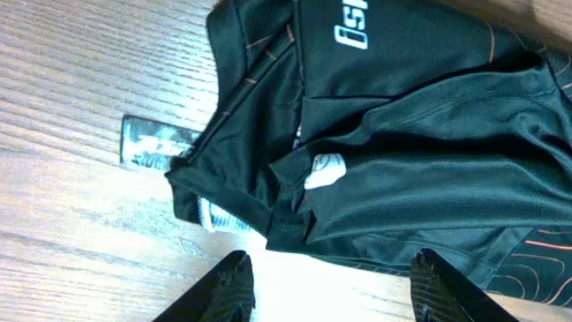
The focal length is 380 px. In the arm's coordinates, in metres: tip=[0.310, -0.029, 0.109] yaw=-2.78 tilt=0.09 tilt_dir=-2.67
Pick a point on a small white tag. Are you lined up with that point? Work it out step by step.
Small white tag: pixel (328, 164)
Going straight down, the gripper lands at: (314, 121)
Gap right in the image ≈ 0.006 m
Gap up in the image ≈ -0.021 m
Image right, in the arm's axes = (cos(yaw), sin(yaw)) = (cos(-2.78), sin(-2.78)) = (-0.935, -0.354)
Image up, in the arm's axes = (-sin(yaw), cos(yaw)) = (0.354, -0.935)
Move = gap right × image right + gap up × image up = 0.006 × (-0.935, -0.354) + (-0.021) × (0.354, -0.935) = (-0.013, 0.018) m
Target = tip + move = (0.310, -0.029) + (-0.013, 0.018) = (0.297, -0.011) m
Distance to move = √((-0.013)² + 0.018²) = 0.022 m
Lined up (within 0.02 m)? 0.022 ≥ 0.02, so no
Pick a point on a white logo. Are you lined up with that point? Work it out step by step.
White logo: pixel (351, 37)
Going straight down, the gripper lands at: (314, 121)
Gap right in the image ≈ 0.015 m
Gap up in the image ≈ 0.040 m
Image right, in the arm's axes = (cos(yaw), sin(yaw)) = (cos(-2.78), sin(-2.78)) = (-0.935, -0.354)
Image up, in the arm's axes = (-sin(yaw), cos(yaw)) = (0.354, -0.935)
Move = gap right × image right + gap up × image up = 0.015 × (-0.935, -0.354) + 0.040 × (0.354, -0.935) = (0.000, -0.043) m
Target = tip + move = (0.310, -0.029) + (0.000, -0.043) = (0.310, -0.072) m
Distance to move = √(0.000² + (-0.043)²) = 0.043 m
Lined up (within 0.02 m)? 0.043 ≥ 0.02, so no
